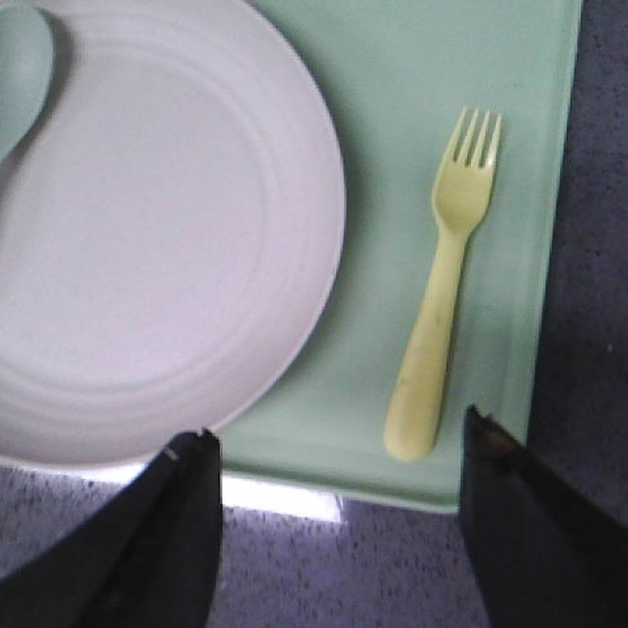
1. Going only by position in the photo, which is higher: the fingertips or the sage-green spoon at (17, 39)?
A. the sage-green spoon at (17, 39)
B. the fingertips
A. the sage-green spoon at (17, 39)
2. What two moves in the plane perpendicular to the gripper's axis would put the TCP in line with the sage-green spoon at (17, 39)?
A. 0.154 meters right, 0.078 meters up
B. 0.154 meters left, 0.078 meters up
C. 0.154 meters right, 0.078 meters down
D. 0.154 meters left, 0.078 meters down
B. 0.154 meters left, 0.078 meters up
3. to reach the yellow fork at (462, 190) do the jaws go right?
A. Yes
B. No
A. Yes
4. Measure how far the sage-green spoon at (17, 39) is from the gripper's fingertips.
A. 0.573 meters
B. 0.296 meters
B. 0.296 meters
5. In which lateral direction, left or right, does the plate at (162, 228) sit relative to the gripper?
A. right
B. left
B. left
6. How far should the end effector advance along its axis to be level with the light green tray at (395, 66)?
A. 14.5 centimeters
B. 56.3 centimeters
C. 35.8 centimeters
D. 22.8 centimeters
D. 22.8 centimeters
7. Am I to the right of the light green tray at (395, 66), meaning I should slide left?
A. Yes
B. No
B. No
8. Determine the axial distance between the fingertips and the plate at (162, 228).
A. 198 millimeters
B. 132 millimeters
A. 198 millimeters
